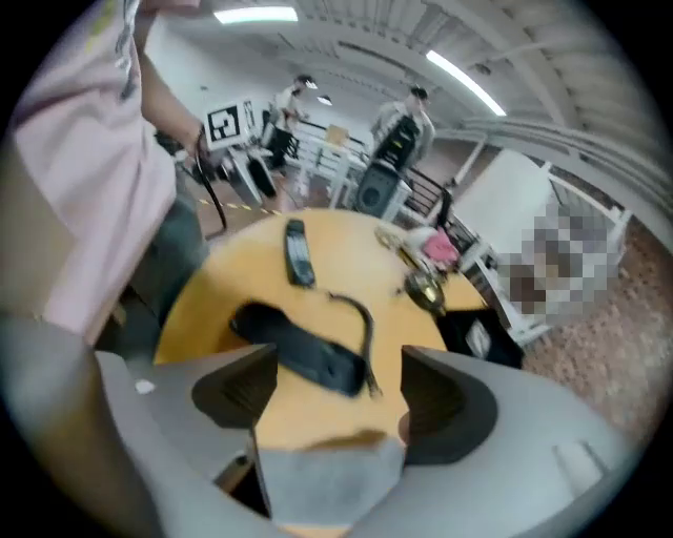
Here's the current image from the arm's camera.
Would you say pixel x=303, y=346 sits under 30 cm away from the camera?
a. Yes
b. No
Answer: a
Tell me the distance from the viewpoint to pixel x=439, y=275.
a. 21 cm
b. 36 cm
c. 107 cm
d. 62 cm
Answer: b
In this picture, how far from the camera is pixel x=484, y=261?
a. 467 cm
b. 159 cm
c. 273 cm
Answer: b
What's the camera's distance to pixel x=436, y=317?
a. 20 cm
b. 35 cm
Answer: b
Work out how far pixel x=428, y=355 is from the camera's viewpoint.
a. 4 cm
b. 6 cm
c. 10 cm
Answer: b
Could you tell me how far apart pixel x=436, y=317 and pixel x=269, y=298 really are?
a. 71 cm
b. 132 cm
c. 20 cm
d. 38 cm
Answer: d
